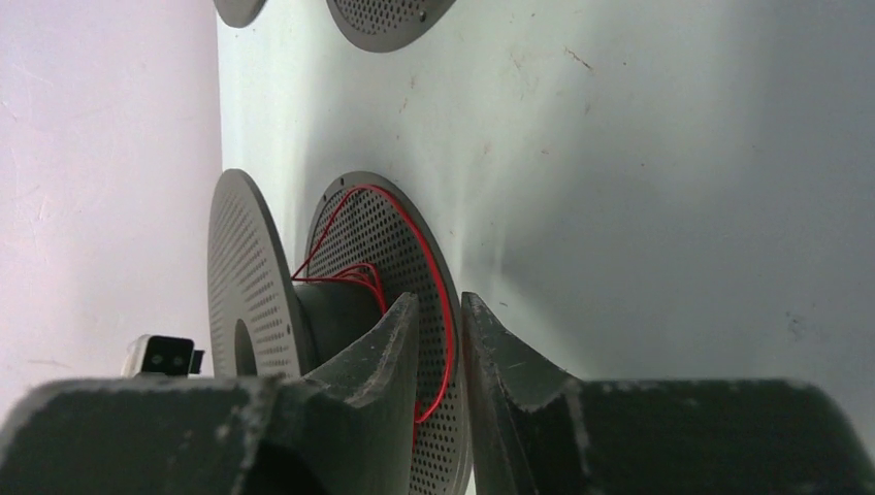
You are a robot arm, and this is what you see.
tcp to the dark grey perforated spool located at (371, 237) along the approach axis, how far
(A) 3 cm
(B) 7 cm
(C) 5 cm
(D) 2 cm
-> B
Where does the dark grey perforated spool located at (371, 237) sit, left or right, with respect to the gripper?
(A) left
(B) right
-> A
